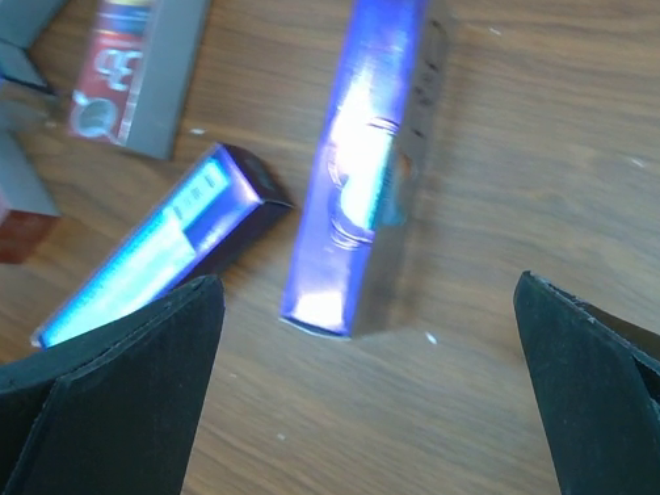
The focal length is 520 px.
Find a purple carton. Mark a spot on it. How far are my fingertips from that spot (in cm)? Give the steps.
Where the fingertips would meet: pixel (367, 285), depth: about 14.9 cm
Purple carton: pixel (369, 162), depth: about 25.7 cm
Forward = object depth - fingertip depth = 25.7 - 14.9 = 10.8 cm
Right of the fingertips: about 0.0 cm
Down from the fingertips: about -4.8 cm
Distance = sqrt(forward^2 + right^2 + down^2) = sqrt(10.8^2 + 0.0^2 + (-4.8)^2) = 11.8 cm
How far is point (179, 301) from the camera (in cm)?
11.9
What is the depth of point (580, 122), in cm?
26.8
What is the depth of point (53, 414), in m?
0.07
